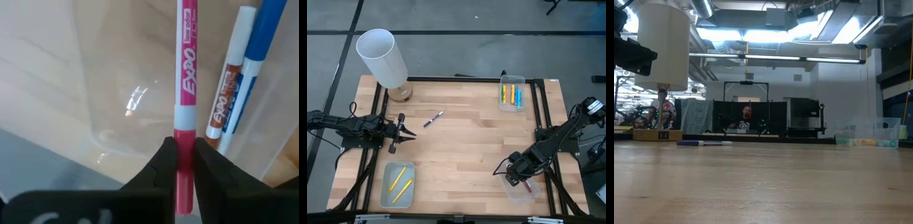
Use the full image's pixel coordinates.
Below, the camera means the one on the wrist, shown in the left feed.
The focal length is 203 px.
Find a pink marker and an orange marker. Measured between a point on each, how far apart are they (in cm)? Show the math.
Pink marker: pixel (184, 93), depth ≈ 9.7 cm
Orange marker: pixel (230, 81), depth ≈ 12.2 cm
Gap in the image plane ≈ 3.1 cm
Depth gap = 12.2 − 9.7 = 2.5 cm
Total distance = √(gap in the image plane² + depth gap²) = √(3.1² + 2.5²) = 4.0 cm
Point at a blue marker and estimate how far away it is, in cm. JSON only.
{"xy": [255, 56], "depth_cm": 11.0}
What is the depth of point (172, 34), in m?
0.124
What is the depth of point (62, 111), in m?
0.184
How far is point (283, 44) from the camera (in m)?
0.118
